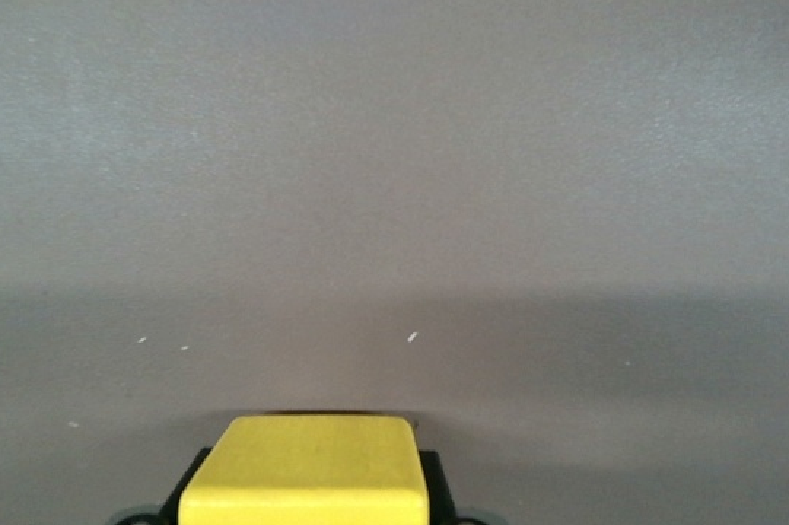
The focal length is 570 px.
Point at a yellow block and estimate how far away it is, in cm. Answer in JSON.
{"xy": [305, 511], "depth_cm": 10.8}
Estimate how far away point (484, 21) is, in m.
0.157
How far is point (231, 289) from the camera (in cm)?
16.7
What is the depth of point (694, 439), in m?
0.165
